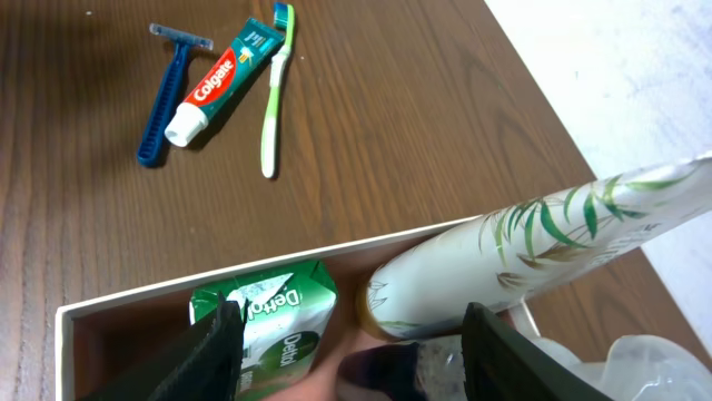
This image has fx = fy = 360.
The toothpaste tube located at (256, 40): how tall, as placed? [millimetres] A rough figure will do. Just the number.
21
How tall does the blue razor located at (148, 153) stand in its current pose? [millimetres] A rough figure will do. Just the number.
16
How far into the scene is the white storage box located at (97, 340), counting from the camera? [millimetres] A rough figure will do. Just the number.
170
